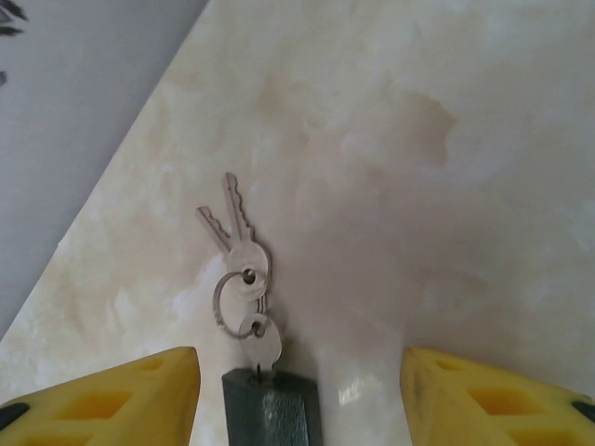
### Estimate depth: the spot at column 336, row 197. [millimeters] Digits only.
104

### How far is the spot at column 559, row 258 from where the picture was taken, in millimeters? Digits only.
77

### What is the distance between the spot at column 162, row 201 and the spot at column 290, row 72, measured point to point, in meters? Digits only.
0.071

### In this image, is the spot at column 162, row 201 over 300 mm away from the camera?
no

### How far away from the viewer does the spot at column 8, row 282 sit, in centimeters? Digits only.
21.2

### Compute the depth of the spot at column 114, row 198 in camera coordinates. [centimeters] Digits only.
16.0

